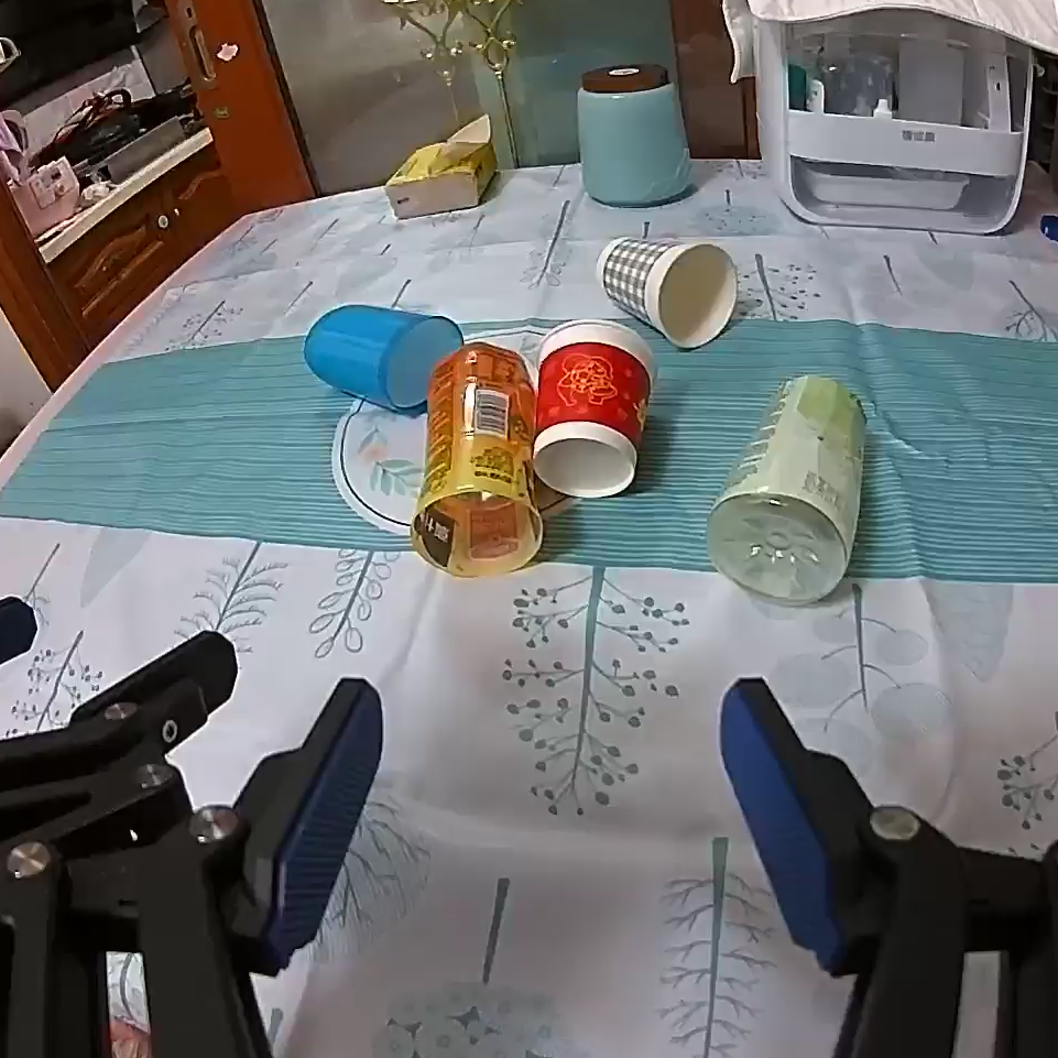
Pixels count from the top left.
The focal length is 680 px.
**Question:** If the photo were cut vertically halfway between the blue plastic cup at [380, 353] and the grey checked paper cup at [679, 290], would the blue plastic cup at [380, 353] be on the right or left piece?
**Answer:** left

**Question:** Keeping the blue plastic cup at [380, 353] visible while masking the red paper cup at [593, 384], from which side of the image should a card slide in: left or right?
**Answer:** right

